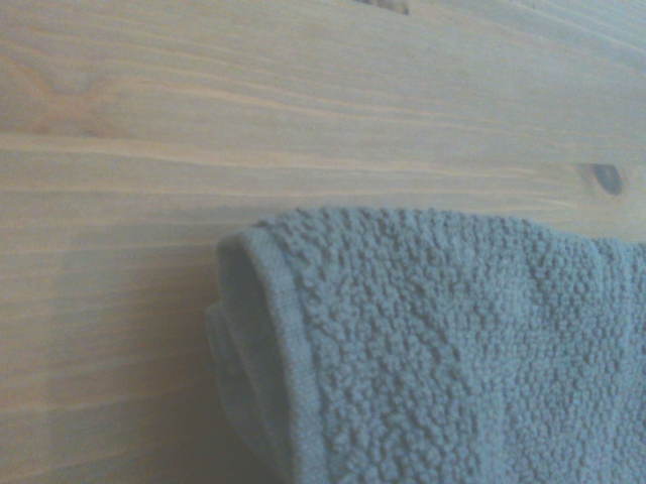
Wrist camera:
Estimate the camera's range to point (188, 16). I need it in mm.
Maybe 146 mm.
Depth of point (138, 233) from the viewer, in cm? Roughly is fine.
Approximately 13 cm.
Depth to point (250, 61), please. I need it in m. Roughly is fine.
I'd say 0.16 m.
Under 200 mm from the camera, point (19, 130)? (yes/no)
Yes
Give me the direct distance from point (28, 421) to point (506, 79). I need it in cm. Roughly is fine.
20 cm or so.
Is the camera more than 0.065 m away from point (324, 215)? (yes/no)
Yes
